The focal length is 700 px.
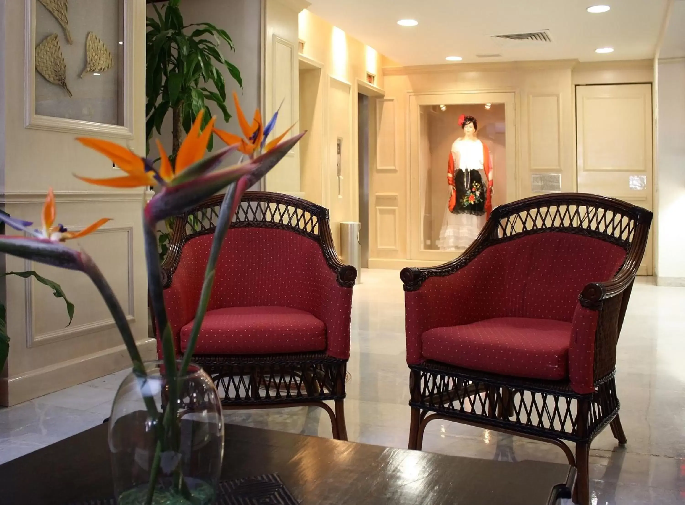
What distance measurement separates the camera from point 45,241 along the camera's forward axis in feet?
2.47

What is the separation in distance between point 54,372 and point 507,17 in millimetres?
4784

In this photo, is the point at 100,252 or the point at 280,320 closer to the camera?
the point at 280,320

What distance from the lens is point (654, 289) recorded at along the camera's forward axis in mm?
7102

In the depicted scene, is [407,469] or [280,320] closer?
[407,469]

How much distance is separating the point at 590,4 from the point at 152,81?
3637 mm

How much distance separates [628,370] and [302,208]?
204cm

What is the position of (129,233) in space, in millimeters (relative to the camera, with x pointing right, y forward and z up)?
(-1131, 3721, 102)

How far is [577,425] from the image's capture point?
80.0 inches

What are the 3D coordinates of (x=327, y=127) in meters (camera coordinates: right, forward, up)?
(-0.14, 6.86, 1.22)

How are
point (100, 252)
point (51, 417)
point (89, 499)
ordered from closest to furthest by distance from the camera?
point (89, 499) → point (51, 417) → point (100, 252)

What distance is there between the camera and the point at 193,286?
8.56 feet

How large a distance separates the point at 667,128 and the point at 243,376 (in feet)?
20.1

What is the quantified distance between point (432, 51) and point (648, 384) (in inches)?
203

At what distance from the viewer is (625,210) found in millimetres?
2408

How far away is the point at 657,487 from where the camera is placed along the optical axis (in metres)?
2.14

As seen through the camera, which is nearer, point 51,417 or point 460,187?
point 51,417

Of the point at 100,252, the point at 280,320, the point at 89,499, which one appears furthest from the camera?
the point at 100,252

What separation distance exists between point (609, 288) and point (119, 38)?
9.07ft

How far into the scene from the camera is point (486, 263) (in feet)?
8.61

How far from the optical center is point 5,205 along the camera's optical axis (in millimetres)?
2967

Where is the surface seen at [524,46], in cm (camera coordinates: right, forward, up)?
(192, 742, 218)

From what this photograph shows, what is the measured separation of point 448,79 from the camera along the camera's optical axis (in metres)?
8.70
